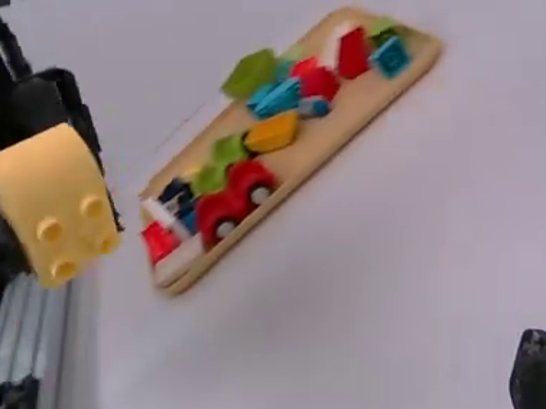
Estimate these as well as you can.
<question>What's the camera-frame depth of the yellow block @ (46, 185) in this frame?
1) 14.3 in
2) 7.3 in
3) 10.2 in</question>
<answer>2)</answer>
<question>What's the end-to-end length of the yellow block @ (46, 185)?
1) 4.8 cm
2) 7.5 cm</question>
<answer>1)</answer>
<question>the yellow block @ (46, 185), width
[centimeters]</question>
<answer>3.2 cm.</answer>
